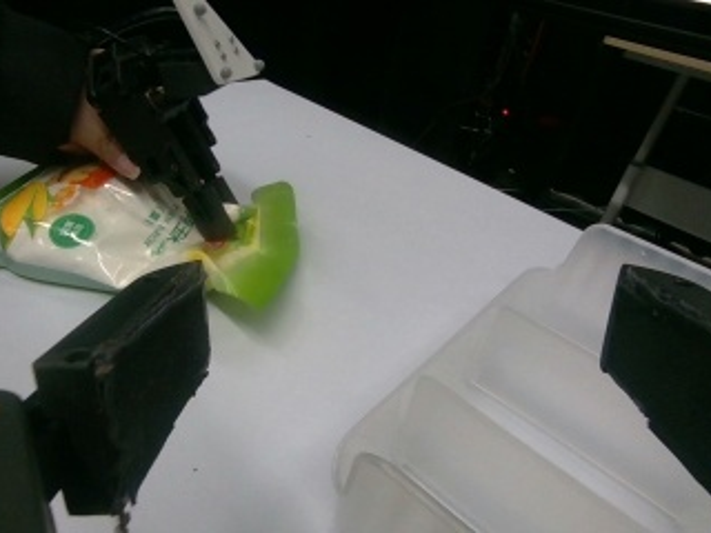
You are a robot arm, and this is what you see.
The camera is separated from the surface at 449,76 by one hundred sixty-six centimetres.
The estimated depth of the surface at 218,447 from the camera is twenty-three centimetres.
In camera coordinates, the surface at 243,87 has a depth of seventy centimetres.
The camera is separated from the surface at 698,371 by seven centimetres.
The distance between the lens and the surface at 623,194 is one hundred sixty-two centimetres.
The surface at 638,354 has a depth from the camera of eight centimetres.
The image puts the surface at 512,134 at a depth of two hundred thirteen centimetres.
